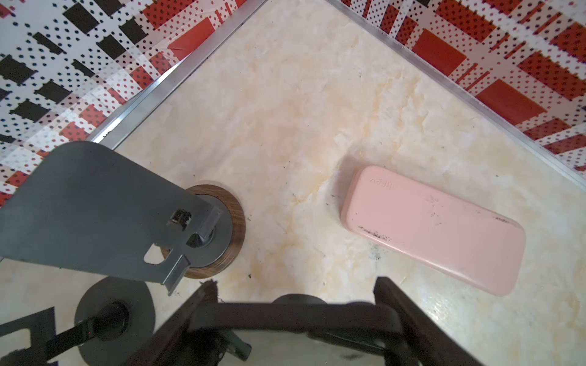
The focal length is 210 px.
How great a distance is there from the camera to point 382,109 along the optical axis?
0.826 ft

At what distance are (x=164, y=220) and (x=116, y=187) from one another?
3.7 centimetres

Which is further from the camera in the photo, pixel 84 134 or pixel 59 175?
pixel 84 134

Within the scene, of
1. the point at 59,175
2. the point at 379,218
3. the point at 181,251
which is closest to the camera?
the point at 59,175

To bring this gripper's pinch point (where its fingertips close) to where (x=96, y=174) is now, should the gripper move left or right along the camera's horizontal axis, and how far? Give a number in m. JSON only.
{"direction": "left", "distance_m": 0.115}

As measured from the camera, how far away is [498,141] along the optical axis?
24.0 cm

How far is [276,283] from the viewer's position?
0.711 ft

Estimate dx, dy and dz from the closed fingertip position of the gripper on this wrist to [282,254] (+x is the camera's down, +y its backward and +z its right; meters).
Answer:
(0.027, -0.128, -0.014)

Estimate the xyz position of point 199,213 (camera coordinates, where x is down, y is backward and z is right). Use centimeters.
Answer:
(2.7, -16.8, -8.0)

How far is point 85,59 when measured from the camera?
0.23m

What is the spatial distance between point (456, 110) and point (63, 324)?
49.3 centimetres

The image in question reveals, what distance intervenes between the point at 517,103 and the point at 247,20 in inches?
14.95

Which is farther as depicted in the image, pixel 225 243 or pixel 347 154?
pixel 347 154

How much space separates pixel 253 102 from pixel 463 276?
0.28 meters

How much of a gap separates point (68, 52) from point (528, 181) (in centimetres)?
52.4

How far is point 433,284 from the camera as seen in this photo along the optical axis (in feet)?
0.70

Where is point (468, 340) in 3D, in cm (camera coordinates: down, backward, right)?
(15.0, -20.2, 17.0)

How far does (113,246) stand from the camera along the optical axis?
13.3cm

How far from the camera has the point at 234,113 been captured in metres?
0.26

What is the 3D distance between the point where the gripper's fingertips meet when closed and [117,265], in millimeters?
126

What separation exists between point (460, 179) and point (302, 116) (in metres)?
0.19

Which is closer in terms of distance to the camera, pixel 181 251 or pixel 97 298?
pixel 181 251

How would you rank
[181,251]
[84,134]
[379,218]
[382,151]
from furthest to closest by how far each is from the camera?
[84,134]
[382,151]
[379,218]
[181,251]

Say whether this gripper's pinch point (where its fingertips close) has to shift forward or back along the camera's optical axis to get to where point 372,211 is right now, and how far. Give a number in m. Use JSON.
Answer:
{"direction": "forward", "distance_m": 0.103}

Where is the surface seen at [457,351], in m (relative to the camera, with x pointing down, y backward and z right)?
(0.045, -0.056, 0.044)

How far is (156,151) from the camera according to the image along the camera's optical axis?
248mm

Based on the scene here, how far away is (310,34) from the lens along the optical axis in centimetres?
27.5
